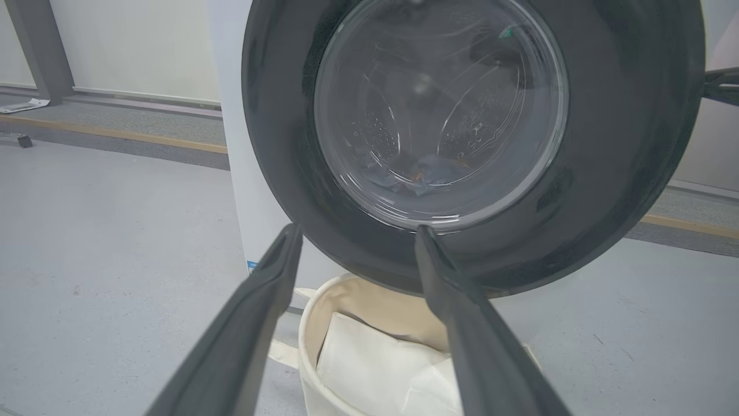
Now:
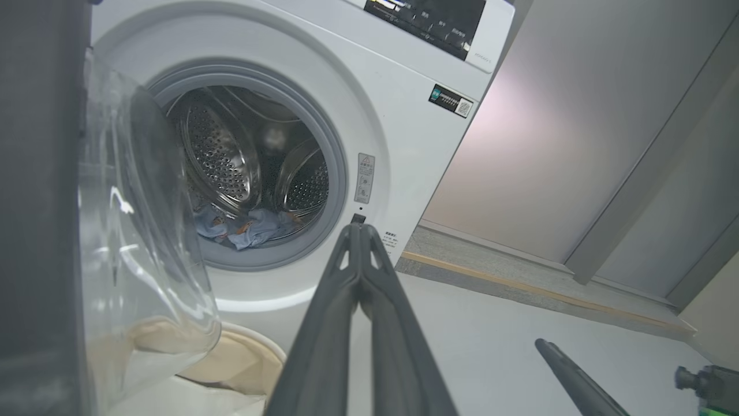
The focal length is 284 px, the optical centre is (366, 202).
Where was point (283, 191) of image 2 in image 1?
[436, 141]
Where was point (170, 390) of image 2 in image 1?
[368, 338]
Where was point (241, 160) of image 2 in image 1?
[391, 117]
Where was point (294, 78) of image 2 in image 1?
out of view
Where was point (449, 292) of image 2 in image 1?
[642, 250]
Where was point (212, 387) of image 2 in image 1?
[401, 340]
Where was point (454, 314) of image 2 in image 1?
[656, 276]
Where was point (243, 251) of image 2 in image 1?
[422, 197]
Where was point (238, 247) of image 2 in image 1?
[417, 193]
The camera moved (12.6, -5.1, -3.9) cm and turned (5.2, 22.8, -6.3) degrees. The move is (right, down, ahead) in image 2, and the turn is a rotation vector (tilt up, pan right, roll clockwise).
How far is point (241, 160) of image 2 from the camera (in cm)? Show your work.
Same point in image 1: (391, 117)
Lens distortion: small
Corrected for the turn = (391, 117) rotated by (-5.2, -22.8, 6.3) degrees = (284, 139)
Disparity in x = 284 − 241 = 43 px
Pixels from centre = 284 − 366 = -82 px
Depth = (focal length × move right − pixels from centre × move ahead) ÷ disparity = (284 × 12.6 − (-82) × (-3.9)) ÷ 43 = (3578.4 − 319.8) ÷ 43 = 3258.6 ÷ 43 = 75.8 cm
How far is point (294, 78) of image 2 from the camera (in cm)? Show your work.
Same point in image 1: out of view, so can't triangulate
Estimated depth ≈ 38.3 cm
